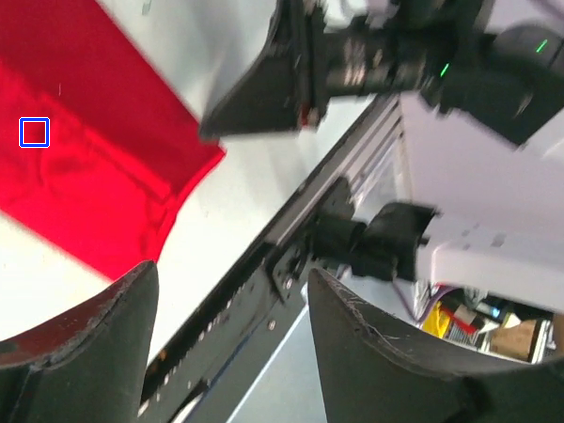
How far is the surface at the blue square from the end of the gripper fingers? I'd put it at 0.196 m.
